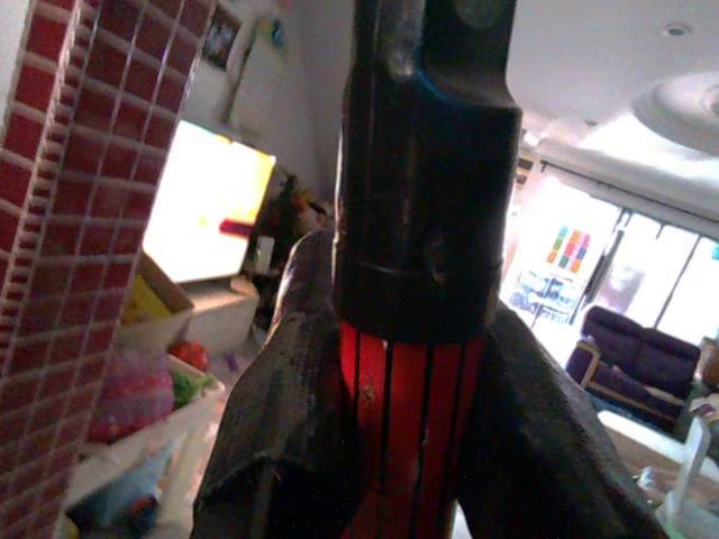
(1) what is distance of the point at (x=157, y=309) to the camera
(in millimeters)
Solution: 1090 millimeters.
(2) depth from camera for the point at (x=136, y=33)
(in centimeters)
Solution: 48.1 centimeters.
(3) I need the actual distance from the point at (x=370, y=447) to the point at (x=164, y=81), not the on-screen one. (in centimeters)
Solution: 59.1 centimeters.
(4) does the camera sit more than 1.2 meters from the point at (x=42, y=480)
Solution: No.
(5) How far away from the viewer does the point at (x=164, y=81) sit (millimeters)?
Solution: 543 millimeters.
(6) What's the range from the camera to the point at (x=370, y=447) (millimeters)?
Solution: 64 millimeters.
